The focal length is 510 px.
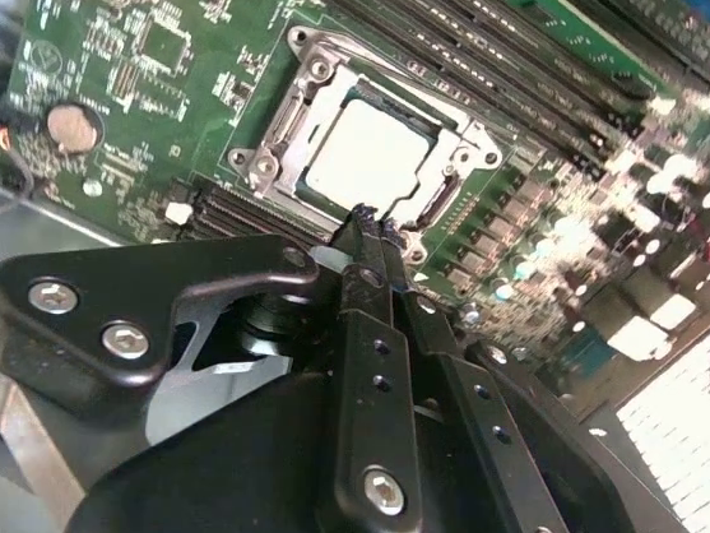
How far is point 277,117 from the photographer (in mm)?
206

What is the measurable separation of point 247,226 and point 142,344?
0.553ft

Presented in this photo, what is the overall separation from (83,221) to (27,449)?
0.626 feet

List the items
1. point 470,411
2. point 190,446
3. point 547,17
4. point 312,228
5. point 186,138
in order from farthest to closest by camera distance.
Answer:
point 312,228 → point 186,138 → point 547,17 → point 470,411 → point 190,446

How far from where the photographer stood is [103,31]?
0.193 metres

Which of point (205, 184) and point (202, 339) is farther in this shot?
point (205, 184)

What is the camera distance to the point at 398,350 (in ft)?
0.305

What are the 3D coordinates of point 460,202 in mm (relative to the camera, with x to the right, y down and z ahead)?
(48, -29, 232)

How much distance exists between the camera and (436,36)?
0.639 ft

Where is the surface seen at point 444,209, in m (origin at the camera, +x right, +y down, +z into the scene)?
(0.039, -0.025, 0.225)

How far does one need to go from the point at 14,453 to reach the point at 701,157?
10.32 inches

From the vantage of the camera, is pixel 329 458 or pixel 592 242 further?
pixel 592 242

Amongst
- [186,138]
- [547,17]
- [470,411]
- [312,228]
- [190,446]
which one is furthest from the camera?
[312,228]

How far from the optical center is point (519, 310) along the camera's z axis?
26.2cm

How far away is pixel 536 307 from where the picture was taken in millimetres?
262

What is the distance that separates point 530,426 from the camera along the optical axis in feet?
0.334

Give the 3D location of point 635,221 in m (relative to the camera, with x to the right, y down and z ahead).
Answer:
(0.129, -0.021, 0.237)

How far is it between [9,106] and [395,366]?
21.0cm

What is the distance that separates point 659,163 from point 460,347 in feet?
0.531

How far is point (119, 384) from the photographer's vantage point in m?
0.063

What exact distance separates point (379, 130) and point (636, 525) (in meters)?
0.162

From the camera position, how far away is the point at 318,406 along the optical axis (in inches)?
3.12

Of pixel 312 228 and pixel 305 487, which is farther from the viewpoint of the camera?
pixel 312 228
